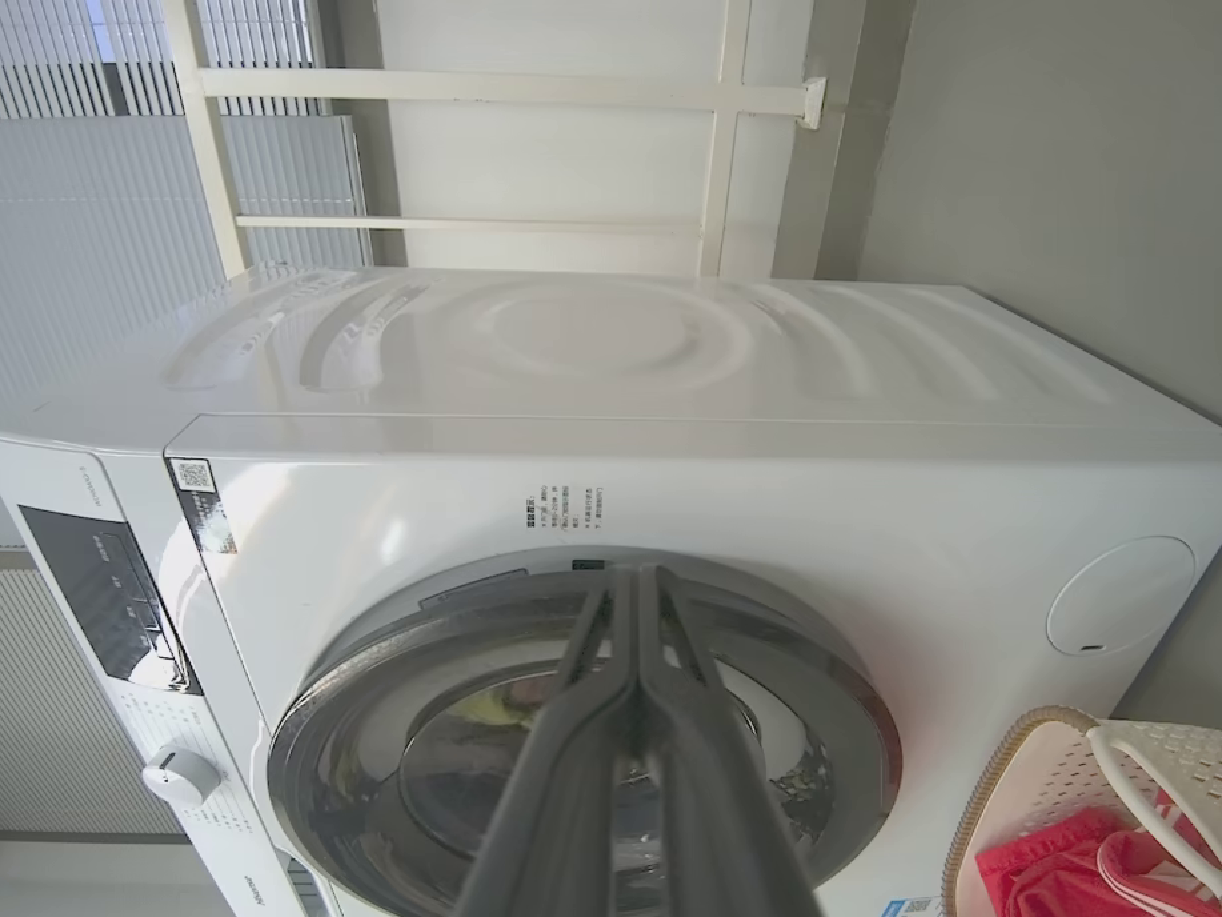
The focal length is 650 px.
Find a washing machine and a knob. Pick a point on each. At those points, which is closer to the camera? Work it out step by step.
Washing machine: at (335, 484), depth: about 36.0 cm
Knob: at (181, 777), depth: about 47.9 cm
Compare the depths: 36.0 < 47.9
Closer: washing machine
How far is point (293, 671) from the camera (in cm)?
43.4
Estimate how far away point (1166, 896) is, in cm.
35.1
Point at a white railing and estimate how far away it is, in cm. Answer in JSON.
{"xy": [726, 97], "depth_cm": 92.0}
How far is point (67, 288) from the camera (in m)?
1.035
